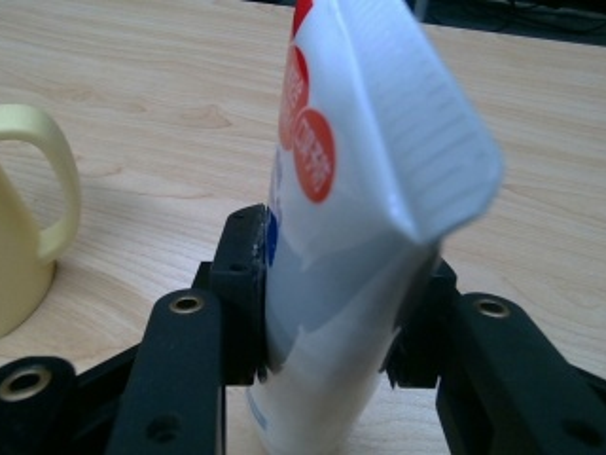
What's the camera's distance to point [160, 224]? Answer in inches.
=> 8.8
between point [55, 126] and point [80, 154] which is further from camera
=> point [80, 154]
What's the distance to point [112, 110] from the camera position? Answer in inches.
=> 11.4
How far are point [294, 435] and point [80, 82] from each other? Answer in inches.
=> 12.7
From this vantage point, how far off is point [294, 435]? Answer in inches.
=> 3.6
